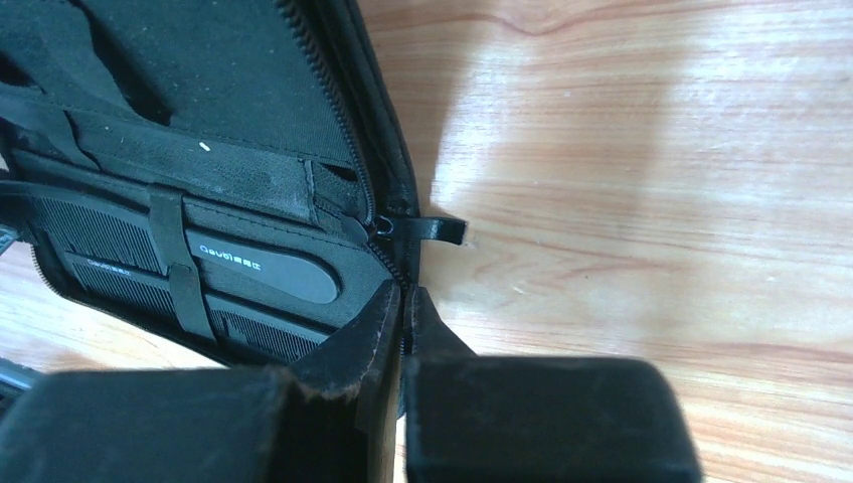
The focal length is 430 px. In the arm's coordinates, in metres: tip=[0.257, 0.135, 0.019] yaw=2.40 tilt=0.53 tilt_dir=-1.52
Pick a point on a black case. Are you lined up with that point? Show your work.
Black case: pixel (208, 195)
Spot straight below the gripper: (413, 280)
Error right in the image ≈ -0.080 m
Error up in the image ≈ 0.025 m
Image right, in the arm's axes = (cos(yaw), sin(yaw)) = (cos(2.40), sin(2.40)) = (-0.737, 0.675)
Image up, in the arm's axes = (-sin(yaw), cos(yaw)) = (-0.675, -0.737)
Move = error right × image right + error up × image up = -0.080 × (-0.737, 0.675) + 0.025 × (-0.675, -0.737) = (0.042, -0.072) m
Target = tip + move = (0.257, 0.135) + (0.042, -0.072) = (0.299, 0.063) m
Length of the move = √(0.042² + (-0.072)²) = 0.083 m
Lined up (within 0.02 m)? 0.083 ≥ 0.02, so no
